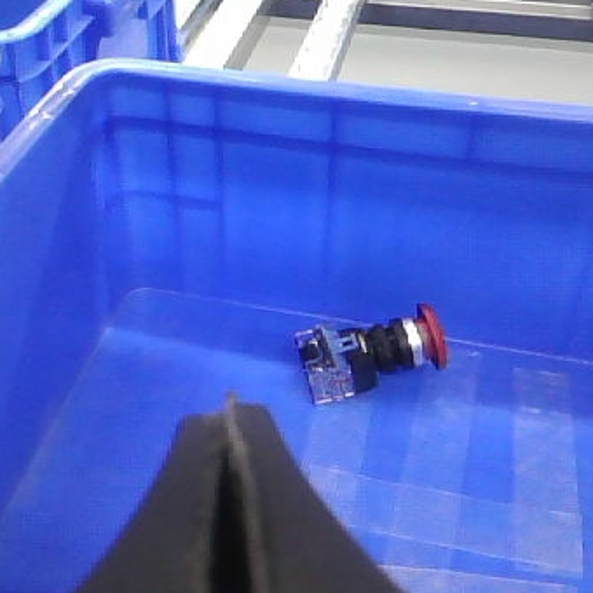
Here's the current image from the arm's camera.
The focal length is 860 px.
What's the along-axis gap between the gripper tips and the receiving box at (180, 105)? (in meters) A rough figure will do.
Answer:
approximately 0.37 meters
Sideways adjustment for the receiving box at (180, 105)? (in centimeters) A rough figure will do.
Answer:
left: 2 centimeters
